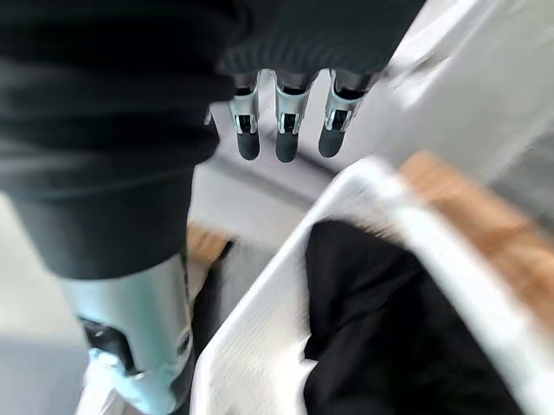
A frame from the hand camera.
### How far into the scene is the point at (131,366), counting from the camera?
9 cm

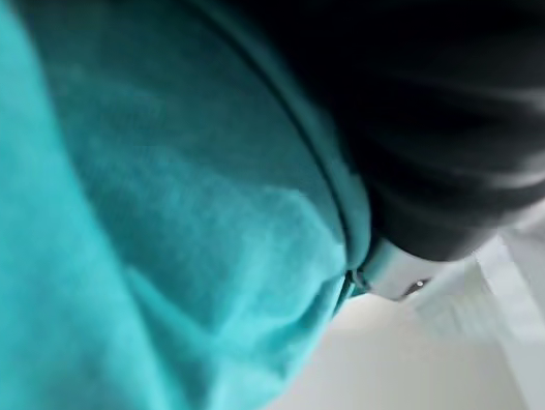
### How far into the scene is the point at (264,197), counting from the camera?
8 cm

